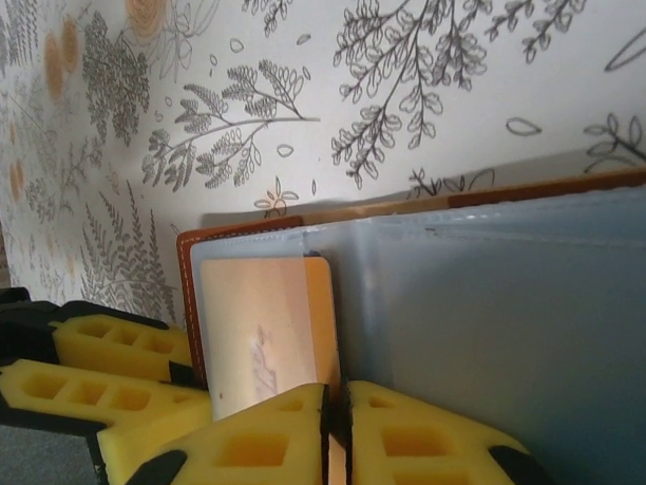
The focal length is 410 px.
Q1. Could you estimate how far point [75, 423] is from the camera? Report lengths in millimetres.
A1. 106mm

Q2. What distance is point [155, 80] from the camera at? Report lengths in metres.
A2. 0.159m

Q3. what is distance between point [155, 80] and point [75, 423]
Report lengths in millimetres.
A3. 121mm

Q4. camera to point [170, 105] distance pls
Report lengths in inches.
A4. 6.0in

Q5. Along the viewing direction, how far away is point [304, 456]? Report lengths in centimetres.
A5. 6.0cm

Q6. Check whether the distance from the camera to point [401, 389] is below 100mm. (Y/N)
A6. Y

